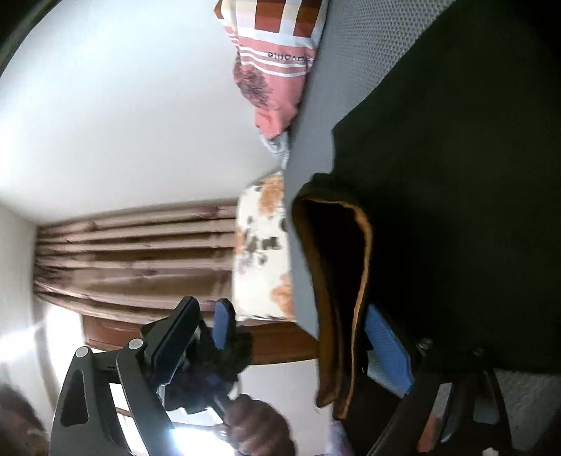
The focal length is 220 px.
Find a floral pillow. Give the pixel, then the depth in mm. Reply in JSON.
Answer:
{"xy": [263, 246], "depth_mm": 867}

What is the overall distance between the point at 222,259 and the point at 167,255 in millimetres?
339

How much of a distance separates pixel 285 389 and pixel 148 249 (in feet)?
4.030

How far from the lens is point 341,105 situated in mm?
269

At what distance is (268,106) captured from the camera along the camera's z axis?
45.6 cm

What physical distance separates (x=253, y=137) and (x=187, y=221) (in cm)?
69.6

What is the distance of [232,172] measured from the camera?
0.991m

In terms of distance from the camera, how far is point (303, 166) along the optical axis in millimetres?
520

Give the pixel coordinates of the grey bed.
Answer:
(351, 53)

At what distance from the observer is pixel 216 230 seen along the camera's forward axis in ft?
3.933

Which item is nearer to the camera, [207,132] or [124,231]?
[207,132]

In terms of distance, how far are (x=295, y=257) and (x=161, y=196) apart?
36.28 inches

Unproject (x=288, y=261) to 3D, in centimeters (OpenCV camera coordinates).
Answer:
(3.3, 8.5, 77.5)

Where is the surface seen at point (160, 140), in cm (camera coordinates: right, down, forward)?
(-46.9, -38.4, 69.7)

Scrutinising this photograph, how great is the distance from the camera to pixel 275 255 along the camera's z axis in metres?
0.817

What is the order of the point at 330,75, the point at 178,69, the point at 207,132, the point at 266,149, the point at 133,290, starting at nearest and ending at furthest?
the point at 330,75, the point at 178,69, the point at 207,132, the point at 266,149, the point at 133,290

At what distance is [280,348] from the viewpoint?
1170 millimetres

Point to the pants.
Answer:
(456, 175)

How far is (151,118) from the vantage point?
1.900 feet

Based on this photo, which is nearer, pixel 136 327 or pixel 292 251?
pixel 292 251
